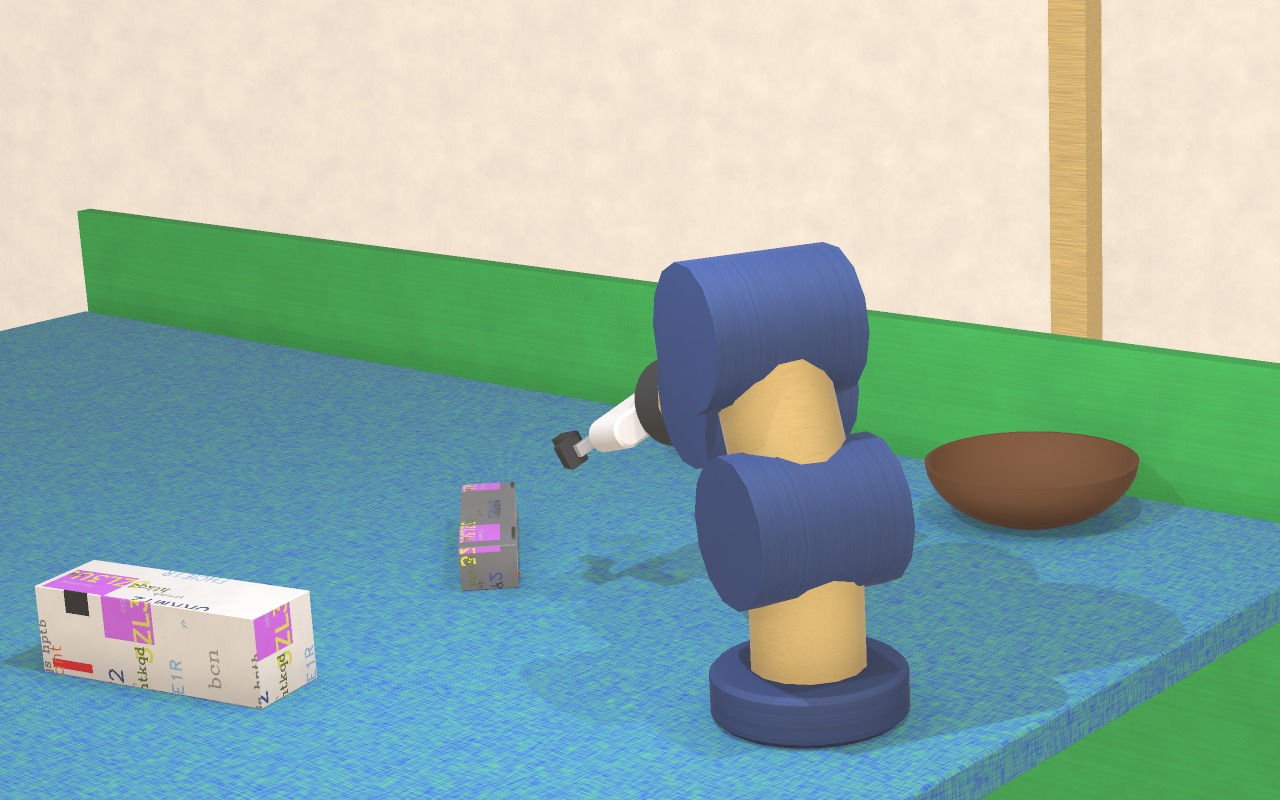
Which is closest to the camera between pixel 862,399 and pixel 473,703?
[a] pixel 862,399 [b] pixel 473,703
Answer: b
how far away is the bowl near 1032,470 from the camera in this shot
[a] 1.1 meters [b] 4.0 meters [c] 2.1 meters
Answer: c
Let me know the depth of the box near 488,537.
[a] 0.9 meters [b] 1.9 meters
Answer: b
